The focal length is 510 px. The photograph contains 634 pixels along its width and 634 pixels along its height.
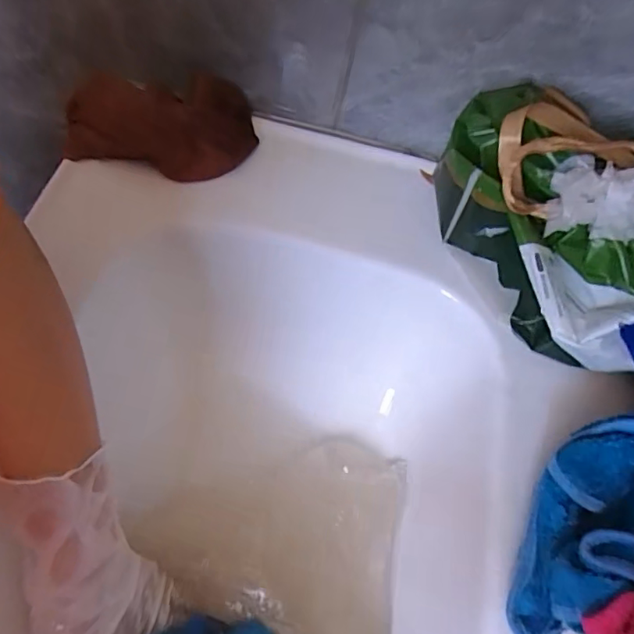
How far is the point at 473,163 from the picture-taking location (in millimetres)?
349

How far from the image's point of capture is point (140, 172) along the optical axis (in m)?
0.392

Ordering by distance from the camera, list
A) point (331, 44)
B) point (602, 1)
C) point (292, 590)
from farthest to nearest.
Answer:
point (292, 590) > point (331, 44) > point (602, 1)

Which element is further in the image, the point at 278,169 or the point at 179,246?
the point at 278,169

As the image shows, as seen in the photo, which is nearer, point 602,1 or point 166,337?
point 602,1

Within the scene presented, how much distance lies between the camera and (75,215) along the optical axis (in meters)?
0.371

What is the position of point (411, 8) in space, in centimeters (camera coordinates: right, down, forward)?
(6.2, -20.9, 33.7)

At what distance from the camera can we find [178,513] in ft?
1.395

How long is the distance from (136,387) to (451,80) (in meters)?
0.351

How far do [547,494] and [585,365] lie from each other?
0.324 feet

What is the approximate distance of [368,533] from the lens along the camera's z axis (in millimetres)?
425

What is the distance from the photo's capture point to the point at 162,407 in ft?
1.428

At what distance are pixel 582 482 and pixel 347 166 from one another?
29.0cm

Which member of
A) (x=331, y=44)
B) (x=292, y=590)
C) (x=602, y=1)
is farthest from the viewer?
(x=292, y=590)

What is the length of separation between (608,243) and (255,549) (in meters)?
0.343

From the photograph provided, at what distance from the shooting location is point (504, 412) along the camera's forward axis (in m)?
0.398

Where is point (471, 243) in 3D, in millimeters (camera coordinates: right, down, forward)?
(113, -56, 384)

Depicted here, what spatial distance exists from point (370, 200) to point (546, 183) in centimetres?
14.7

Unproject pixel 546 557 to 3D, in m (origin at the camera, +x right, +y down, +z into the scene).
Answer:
(0.123, 0.130, 0.299)

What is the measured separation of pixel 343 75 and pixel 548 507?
1.077ft

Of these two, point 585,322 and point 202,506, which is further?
point 202,506

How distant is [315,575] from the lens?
41.6 centimetres

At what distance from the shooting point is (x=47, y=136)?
510 millimetres
